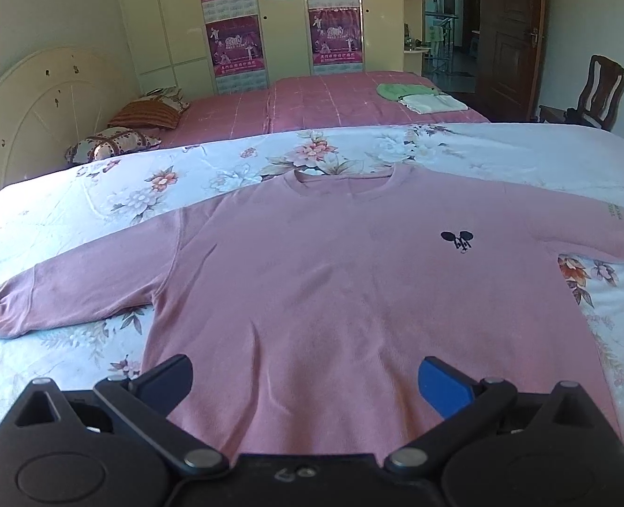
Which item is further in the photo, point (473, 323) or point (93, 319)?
point (93, 319)

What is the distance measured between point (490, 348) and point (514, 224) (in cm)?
22.5

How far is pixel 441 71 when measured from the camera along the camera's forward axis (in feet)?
12.62

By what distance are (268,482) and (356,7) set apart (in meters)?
2.85

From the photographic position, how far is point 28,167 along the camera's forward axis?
1.03 m

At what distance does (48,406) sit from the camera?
2.79 inches

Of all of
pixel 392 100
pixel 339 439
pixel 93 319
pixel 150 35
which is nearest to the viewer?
pixel 339 439

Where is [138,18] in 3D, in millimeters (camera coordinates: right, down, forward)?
(-1270, -1777, 1916)

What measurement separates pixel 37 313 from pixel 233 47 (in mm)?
2489

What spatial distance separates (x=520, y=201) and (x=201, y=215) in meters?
0.50

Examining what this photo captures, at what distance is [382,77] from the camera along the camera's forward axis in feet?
6.24

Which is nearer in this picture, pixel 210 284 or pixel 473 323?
pixel 473 323

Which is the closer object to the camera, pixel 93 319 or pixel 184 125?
pixel 93 319

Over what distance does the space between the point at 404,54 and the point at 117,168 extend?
261.3 centimetres

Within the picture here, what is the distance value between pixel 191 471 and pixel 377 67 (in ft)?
9.63

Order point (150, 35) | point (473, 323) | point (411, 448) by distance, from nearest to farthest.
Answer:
point (411, 448) → point (473, 323) → point (150, 35)

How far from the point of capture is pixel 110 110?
69.14 inches

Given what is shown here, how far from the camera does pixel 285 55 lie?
2349 mm

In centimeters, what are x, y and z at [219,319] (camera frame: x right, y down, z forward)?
(-10.1, 7.1, 36.7)

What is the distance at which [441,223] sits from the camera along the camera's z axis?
17.86 inches

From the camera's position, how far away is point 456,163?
1.905 ft

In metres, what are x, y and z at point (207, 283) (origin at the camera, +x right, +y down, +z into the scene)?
(-0.126, 0.035, 0.407)

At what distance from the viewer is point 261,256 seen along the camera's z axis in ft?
1.42
